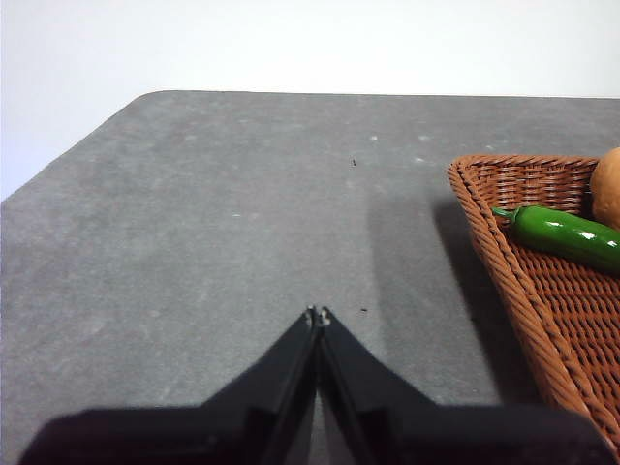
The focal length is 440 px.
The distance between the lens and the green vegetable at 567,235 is 0.31 meters.
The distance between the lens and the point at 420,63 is 0.70 meters.
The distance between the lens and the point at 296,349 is 0.10 meters.
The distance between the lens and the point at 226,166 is 0.49 meters.
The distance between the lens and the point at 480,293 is 0.32 meters.
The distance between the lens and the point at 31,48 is 0.69 meters.
